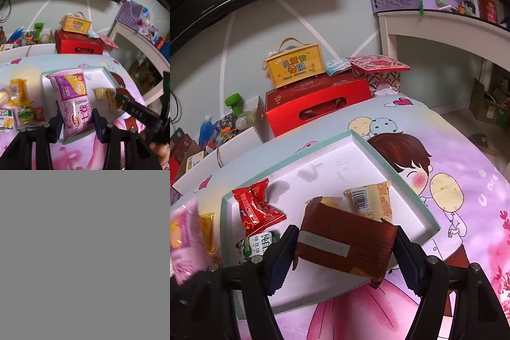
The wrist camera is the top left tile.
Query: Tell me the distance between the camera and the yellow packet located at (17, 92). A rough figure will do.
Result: 15 centimeters or so.
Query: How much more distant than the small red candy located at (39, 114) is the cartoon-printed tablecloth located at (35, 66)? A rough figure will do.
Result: My estimate is 10 centimeters.
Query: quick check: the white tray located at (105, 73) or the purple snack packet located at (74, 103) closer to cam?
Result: Going with the purple snack packet.
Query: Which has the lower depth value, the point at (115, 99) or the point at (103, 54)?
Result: Closer: the point at (115, 99)
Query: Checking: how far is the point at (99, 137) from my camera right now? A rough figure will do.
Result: It's 7 centimeters away.
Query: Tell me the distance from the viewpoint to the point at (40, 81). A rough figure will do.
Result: It's roughly 25 centimeters from the lens.
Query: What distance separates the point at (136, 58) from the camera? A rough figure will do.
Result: The point at (136, 58) sits about 138 centimeters away.
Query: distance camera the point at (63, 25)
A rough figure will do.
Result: Roughly 47 centimeters.
